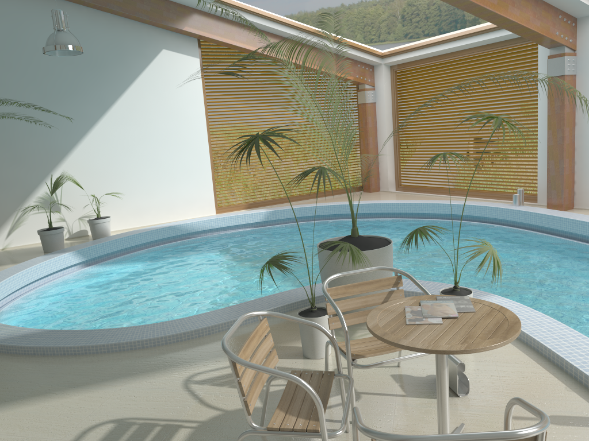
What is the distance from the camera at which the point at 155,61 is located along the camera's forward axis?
9978mm

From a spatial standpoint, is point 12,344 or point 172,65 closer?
point 12,344

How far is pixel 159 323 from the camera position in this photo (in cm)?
449

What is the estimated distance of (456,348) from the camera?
2095mm

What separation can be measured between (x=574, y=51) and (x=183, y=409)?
26.8 ft

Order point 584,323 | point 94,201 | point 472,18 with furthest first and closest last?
point 472,18, point 94,201, point 584,323

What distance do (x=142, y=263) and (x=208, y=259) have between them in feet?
3.56

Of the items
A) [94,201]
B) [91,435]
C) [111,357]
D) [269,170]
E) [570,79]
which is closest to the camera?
[91,435]

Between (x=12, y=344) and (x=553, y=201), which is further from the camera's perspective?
(x=553, y=201)

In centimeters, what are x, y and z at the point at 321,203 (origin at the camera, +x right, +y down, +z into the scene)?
(58, -37, 1098)

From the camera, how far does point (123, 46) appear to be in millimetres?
9652

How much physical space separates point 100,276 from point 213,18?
5640mm

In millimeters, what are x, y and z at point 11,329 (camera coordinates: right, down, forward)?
(-2571, 991, 4638)

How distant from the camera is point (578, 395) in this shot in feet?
9.79

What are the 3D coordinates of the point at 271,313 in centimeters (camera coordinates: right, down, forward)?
(-12, 50, 275)

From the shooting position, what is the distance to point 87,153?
9526 millimetres

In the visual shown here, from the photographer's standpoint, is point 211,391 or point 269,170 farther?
point 269,170

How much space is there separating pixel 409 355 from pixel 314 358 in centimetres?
101

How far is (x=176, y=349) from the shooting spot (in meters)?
4.10

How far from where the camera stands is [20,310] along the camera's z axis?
20.6ft

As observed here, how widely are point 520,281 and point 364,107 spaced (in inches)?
292

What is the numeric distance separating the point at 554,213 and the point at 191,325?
6120 mm

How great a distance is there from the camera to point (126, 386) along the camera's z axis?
354cm
